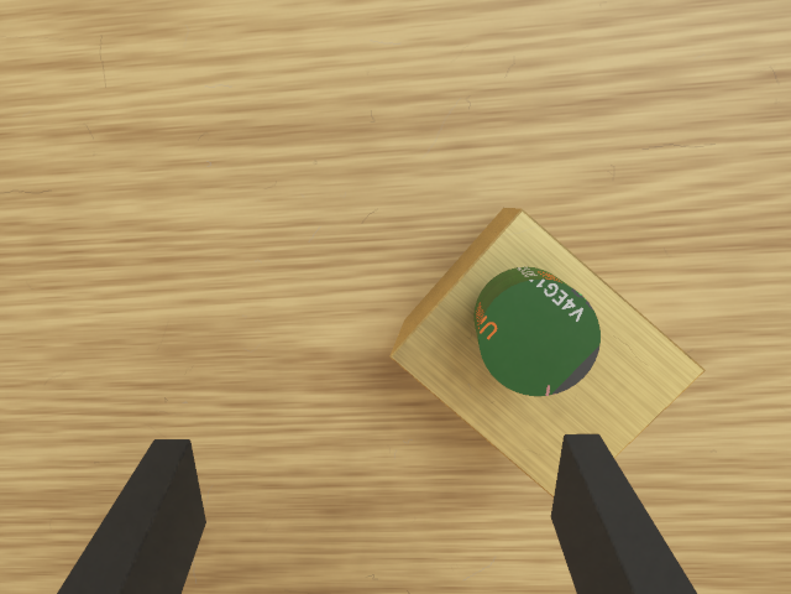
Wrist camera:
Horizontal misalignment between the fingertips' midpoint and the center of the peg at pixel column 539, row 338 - 4cm
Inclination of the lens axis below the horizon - 79 deg
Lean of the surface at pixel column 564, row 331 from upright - 90 deg
